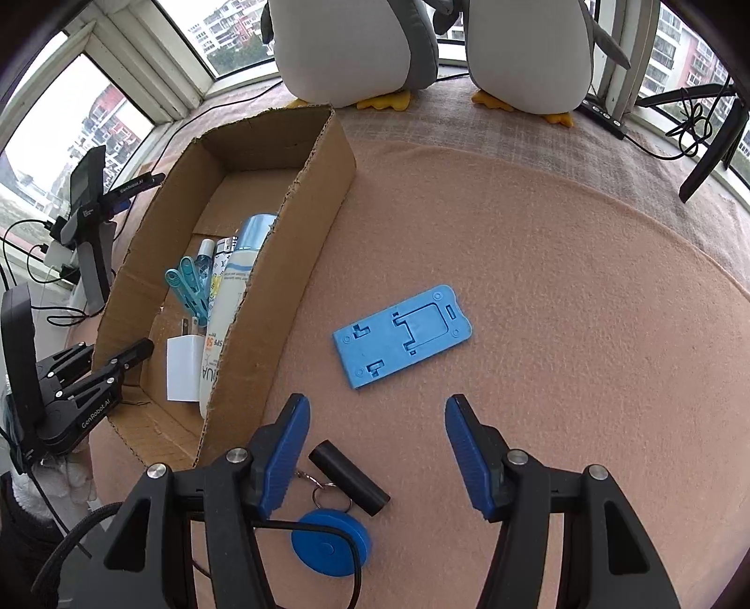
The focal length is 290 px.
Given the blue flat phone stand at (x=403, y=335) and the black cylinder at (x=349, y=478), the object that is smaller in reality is the black cylinder.
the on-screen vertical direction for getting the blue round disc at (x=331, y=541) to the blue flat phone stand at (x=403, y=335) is up
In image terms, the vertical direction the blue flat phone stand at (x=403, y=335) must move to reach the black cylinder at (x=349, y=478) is down.
